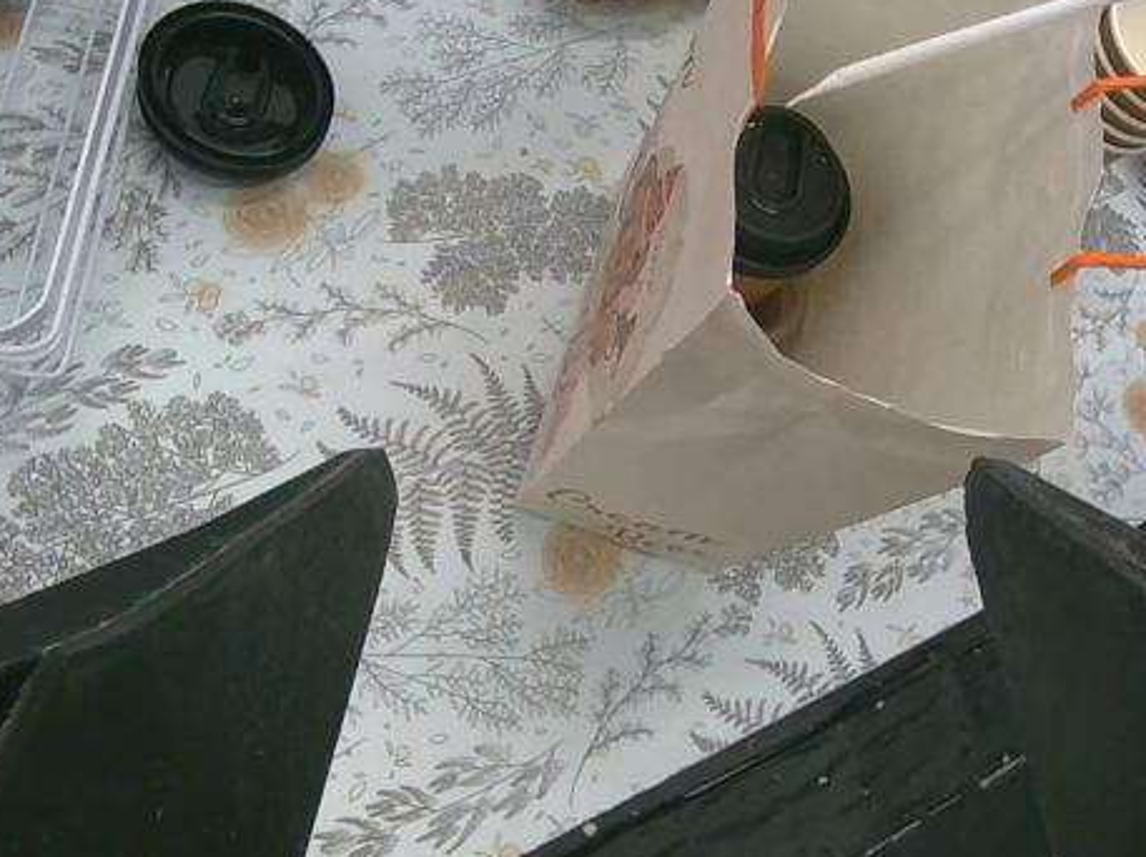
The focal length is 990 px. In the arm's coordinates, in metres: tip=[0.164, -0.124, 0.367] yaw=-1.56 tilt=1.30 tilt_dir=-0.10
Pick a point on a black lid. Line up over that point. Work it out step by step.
Black lid: pixel (234, 86)
Where the gripper would land: (401, 676)
Offset right in the image ≈ -0.118 m
Offset up in the image ≈ 0.277 m
Image right, in the arm's axes = (cos(yaw), sin(yaw)) = (cos(-1.56), sin(-1.56)) = (0.011, -1.000)
Image up, in the arm's axes = (-sin(yaw), cos(yaw)) = (1.000, 0.011)
Move = offset right * image right + offset up * image up = -0.118 * (0.011, -1.000) + 0.277 * (1.000, 0.011) = (0.276, 0.121) m
Goal = tip + move = (0.164, -0.124) + (0.276, 0.121) = (0.440, -0.003) m
Length of the move = sqrt(0.276^2 + 0.121^2) = 0.301 m
Already lined up (within 0.02 m)? 0.301 >= 0.02, so no
